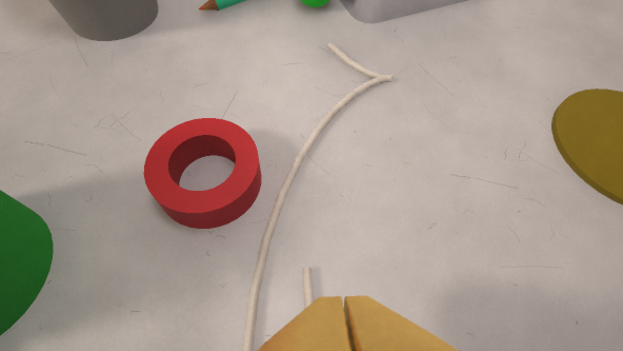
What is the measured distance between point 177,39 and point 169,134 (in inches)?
3.90

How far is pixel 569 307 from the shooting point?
158mm

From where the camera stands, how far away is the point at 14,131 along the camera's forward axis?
191mm

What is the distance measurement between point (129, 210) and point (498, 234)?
18.6 cm

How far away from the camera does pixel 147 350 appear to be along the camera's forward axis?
0.141 m

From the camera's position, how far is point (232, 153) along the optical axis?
178 millimetres

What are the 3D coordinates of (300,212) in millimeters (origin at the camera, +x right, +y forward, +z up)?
(-6, 175, -19)

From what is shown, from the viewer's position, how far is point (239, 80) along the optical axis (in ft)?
0.718

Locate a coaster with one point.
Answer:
(605, 142)

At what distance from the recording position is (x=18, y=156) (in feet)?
0.602

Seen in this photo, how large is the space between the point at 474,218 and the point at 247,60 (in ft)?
0.554

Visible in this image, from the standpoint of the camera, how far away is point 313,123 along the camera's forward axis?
0.669 feet

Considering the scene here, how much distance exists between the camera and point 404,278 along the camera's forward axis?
6.33 inches

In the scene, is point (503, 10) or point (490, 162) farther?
point (503, 10)

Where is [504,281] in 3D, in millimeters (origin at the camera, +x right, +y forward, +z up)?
(91, 162, -50)

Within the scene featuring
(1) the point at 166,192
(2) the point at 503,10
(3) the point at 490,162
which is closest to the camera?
(1) the point at 166,192

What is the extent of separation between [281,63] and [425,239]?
14.3cm
